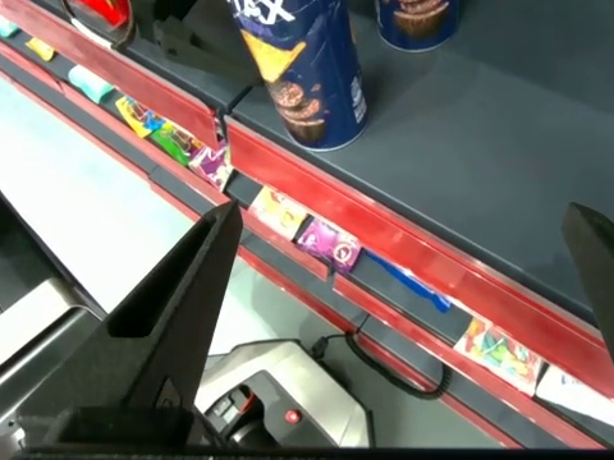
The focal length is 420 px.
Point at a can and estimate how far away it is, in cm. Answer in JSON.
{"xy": [297, 31], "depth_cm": 21.1}
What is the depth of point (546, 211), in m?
0.27
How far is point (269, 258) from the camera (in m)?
1.18
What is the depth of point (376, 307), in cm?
69.8
